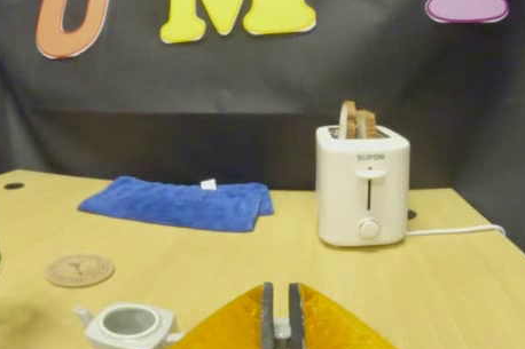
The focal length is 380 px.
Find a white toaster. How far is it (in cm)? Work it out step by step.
Position in the image: (360, 164)
Edges: (315, 185), (408, 185)
Span in the image = 408 - 315 = 93 px
True span ≈ 12.9 cm
Distance from the camera = focal length · true span / span in the image = 380 · 12.9 / 93 = 52.7 cm
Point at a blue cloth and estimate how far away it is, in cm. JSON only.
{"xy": [222, 209], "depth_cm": 65.5}
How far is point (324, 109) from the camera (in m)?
0.75
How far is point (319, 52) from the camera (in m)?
0.72
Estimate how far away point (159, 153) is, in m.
0.89
